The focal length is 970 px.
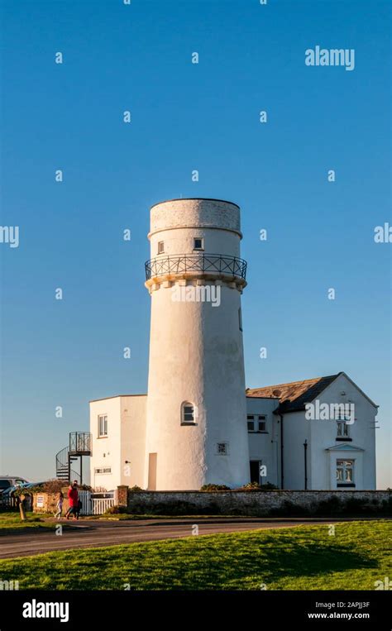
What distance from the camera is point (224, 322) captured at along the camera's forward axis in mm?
47812

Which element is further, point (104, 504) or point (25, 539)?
point (104, 504)

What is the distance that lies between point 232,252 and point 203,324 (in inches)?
163

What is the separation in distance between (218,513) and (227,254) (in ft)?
42.4

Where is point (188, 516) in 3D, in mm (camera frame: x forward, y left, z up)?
(41531, 337, -8628)

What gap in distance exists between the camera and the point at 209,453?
153 feet

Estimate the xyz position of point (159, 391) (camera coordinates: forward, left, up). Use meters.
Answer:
(47.72, 1.82, -3.75)

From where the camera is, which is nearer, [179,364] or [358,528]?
[358,528]

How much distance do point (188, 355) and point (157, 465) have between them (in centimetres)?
559

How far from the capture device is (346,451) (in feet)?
172

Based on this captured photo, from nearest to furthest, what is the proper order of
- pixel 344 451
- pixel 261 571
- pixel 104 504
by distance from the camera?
pixel 261 571
pixel 104 504
pixel 344 451

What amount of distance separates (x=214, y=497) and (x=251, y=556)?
1893 cm

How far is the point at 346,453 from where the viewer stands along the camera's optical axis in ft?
172

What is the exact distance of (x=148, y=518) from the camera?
39.9 metres

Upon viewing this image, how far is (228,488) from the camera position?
46.0 meters

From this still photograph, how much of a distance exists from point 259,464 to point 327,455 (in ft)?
13.2

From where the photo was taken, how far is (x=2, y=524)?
120 feet

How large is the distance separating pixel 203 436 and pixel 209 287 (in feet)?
23.9

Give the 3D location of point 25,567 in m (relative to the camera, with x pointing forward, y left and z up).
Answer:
(21.11, 3.73, -5.50)

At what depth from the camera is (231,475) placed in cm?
4697

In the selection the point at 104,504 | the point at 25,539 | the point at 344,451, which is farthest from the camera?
the point at 344,451

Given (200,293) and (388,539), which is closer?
(388,539)

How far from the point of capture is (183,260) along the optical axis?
47625 millimetres
